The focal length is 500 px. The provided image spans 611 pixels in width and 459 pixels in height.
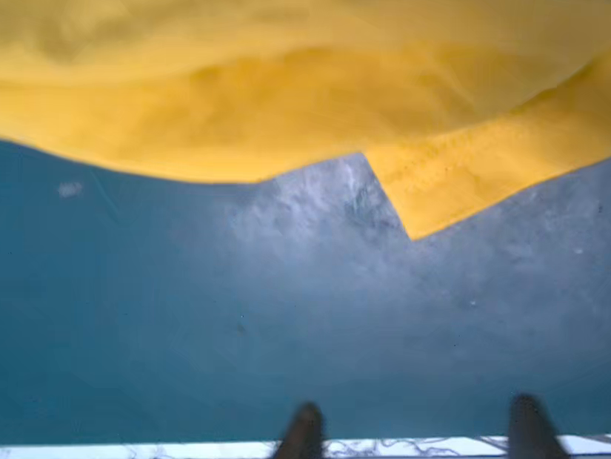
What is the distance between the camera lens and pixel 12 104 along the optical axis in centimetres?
17.6

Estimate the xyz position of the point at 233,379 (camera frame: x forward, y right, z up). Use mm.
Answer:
(226, -26, -56)

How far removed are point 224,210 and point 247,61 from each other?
0.058 metres

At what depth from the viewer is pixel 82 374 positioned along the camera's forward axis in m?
0.254

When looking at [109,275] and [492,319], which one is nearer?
[492,319]

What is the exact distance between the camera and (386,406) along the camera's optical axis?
206 mm

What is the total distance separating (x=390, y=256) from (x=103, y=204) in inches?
4.22

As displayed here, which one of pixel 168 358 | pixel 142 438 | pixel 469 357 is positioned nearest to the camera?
pixel 469 357

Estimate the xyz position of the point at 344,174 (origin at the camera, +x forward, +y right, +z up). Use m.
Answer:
(0.161, 0.013, 0.017)

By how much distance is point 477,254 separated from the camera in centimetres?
16.0

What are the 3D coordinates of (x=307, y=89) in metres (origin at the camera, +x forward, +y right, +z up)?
(0.135, 0.001, 0.036)

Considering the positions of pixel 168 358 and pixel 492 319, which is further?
pixel 168 358

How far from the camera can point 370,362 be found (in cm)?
19.7

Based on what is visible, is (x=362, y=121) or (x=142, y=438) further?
(x=142, y=438)

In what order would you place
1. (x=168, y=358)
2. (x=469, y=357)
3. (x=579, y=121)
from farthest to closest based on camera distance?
(x=168, y=358) > (x=469, y=357) > (x=579, y=121)

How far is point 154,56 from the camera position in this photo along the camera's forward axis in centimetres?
14.7

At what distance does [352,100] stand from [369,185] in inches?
1.37

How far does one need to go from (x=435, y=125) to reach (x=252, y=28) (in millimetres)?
54

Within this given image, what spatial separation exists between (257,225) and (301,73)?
0.204 ft

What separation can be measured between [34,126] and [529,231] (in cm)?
16.0

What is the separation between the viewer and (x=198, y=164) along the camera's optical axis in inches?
6.10

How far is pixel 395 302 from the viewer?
7.08 inches

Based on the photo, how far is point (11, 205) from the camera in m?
0.215
